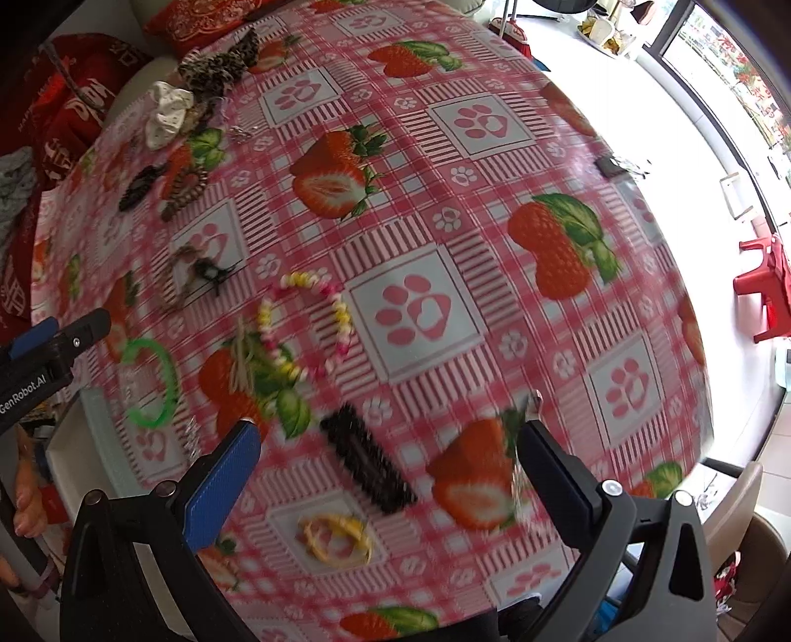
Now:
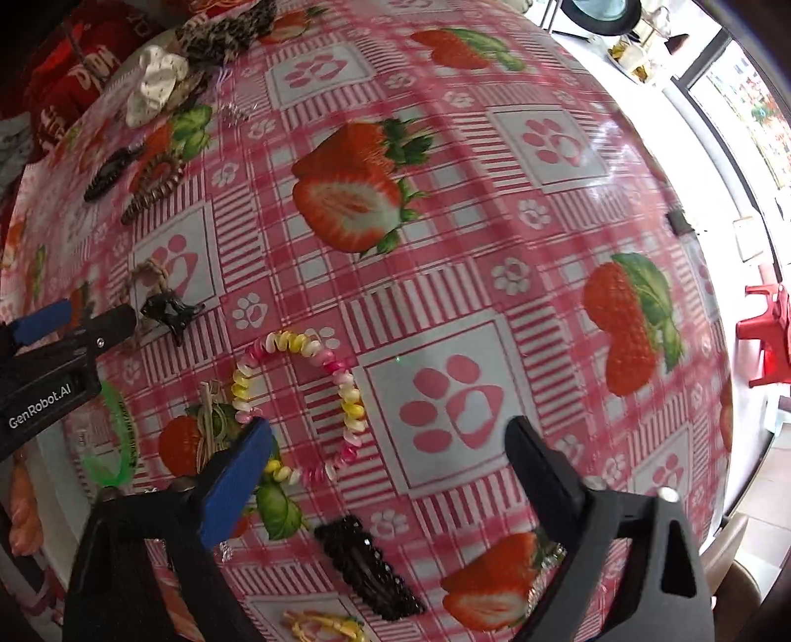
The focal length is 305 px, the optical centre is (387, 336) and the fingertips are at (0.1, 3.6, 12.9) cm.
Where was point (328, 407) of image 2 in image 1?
[326, 321]
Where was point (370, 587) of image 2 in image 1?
[367, 475]
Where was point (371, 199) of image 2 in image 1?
[346, 182]
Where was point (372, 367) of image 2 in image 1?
[354, 289]
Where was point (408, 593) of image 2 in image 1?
[399, 480]
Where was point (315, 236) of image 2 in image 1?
[310, 211]
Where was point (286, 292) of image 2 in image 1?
[293, 249]
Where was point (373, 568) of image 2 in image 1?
[369, 454]
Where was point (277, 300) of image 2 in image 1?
[287, 255]
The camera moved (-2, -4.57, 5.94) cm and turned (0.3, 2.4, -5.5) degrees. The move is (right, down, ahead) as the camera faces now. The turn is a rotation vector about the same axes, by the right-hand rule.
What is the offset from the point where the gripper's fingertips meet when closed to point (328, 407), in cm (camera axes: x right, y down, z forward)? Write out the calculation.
Same point in image 1: (326, 321)
Lens distortion: small
Corrected for the turn = (326, 321) rotated by (-0.3, -2.4, 5.5) degrees = (314, 316)
Disparity in y = 316 − 407 = -91 px
Pixels from centre = 316 − 336 = -20 px
Depth = (focal length × move down − pixels from centre × move ahead) / disparity = (305 × (-4.57) − (-20) × 5.94) / (-91) = (-1393.85 − (-118.8)) / (-91) = -1275.05 / (-91) = 14.0 cm
Right of the camera ≈ -2.8 cm
Down from the camera ≈ 3.4 cm
From the fingertips = (right, down, depth) − fingertips = (-2.8, 3.4, 14.0) − (0.1, 3.6, 12.9) = (-2.9, -0.2, 1.1) cm
Between the fingers? maybe
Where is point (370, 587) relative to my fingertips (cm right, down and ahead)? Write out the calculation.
Same point in image 1: (367, 475)
Lens distortion: too large to triangulate
Estimated depth ≈ 11.9 cm
Right of the camera ≈ -0.9 cm
Down from the camera ≈ 13.1 cm
From the fingertips = (right, down, depth) − fingertips = (-0.9, 13.1, 11.9) − (0.1, 3.6, 12.9) = (-1.0, 9.5, -1.0) cm
Between the fingers? no
